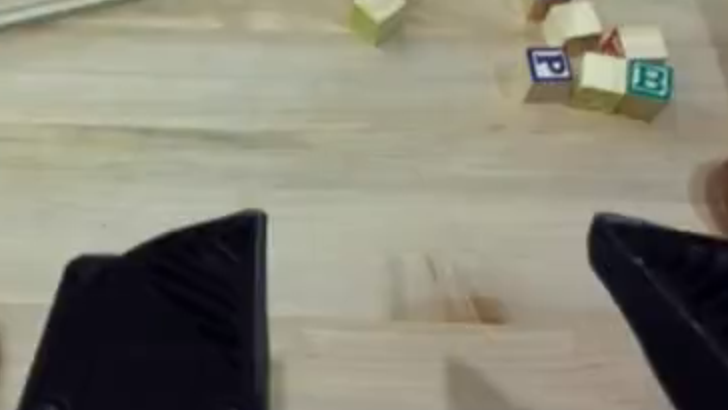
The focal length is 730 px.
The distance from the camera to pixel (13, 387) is 17.7 inches.
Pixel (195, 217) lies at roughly 19.9 inches from the camera.
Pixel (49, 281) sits 18.8 inches from the camera.
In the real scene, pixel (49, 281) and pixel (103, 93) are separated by 6.0 inches, point to point.
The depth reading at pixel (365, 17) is 22.0 inches.
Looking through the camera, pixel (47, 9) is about 22.0 inches away.
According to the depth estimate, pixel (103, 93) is 21.3 inches from the camera.
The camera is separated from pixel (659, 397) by 19.0 inches.
